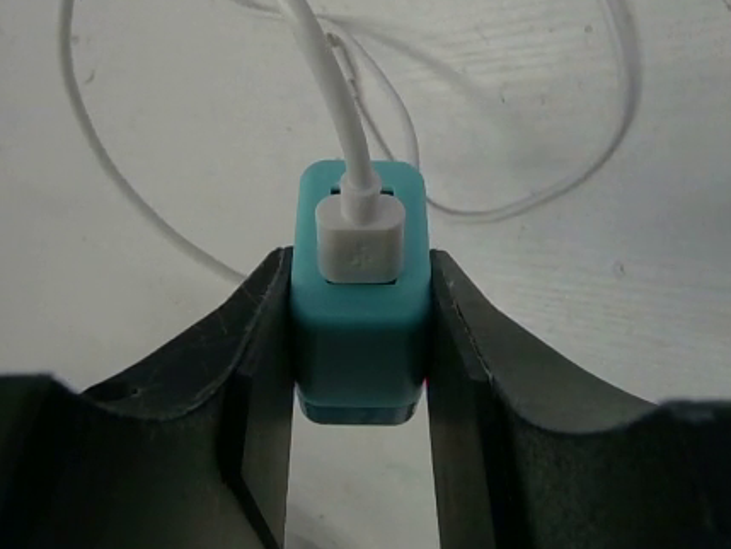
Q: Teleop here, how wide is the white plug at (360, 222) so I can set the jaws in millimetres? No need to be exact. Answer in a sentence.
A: Width-wise, the white plug at (360, 222) comes in at 15 mm.
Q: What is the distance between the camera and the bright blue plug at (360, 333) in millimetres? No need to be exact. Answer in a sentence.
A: The depth at the bright blue plug at (360, 333) is 108 mm.
